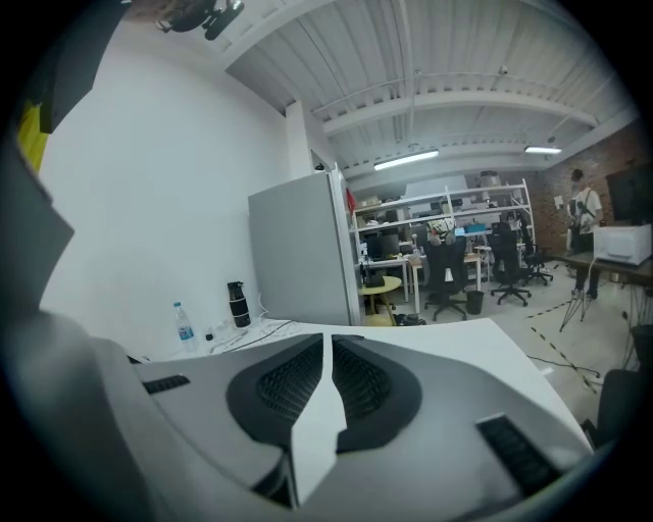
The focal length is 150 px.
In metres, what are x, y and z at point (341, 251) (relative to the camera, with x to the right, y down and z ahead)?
(0.063, -0.032, 0.705)

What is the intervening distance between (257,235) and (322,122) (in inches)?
84.42

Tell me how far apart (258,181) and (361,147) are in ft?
8.163

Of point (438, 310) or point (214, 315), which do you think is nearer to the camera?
point (214, 315)

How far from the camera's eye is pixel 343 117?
5.597ft

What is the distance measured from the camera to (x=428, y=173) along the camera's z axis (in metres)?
2.958

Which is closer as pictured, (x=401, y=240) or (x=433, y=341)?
(x=433, y=341)

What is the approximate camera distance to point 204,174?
663mm

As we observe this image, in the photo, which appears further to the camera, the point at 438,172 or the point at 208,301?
the point at 438,172

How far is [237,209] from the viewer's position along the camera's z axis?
864 millimetres

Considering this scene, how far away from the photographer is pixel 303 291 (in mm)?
776

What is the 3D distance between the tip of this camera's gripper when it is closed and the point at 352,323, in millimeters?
680

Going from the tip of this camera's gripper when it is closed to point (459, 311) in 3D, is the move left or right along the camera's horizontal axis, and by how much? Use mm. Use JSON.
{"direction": "right", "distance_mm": 1809}

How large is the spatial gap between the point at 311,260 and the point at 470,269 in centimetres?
292.0

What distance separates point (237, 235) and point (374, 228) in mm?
2932

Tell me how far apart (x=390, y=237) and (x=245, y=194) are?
2.610m

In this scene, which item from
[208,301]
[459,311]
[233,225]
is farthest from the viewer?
[459,311]

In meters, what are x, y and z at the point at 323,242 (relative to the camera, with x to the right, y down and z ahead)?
(-0.017, -0.077, 0.728)

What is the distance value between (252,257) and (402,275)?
2849 millimetres

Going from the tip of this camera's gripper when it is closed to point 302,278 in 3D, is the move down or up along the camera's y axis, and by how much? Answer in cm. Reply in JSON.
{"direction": "down", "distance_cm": 5.2}

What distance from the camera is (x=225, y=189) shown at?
2.602 feet

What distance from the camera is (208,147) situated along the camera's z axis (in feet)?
2.193

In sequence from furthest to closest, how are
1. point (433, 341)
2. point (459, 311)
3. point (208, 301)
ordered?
1. point (459, 311)
2. point (208, 301)
3. point (433, 341)

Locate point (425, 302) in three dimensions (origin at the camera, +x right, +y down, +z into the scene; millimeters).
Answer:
(1579, 709, 2180)

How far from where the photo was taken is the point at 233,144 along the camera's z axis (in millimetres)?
830

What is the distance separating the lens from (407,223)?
2.885 m

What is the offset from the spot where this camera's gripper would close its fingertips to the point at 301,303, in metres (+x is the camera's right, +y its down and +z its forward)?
(-0.130, 0.184, 0.678)
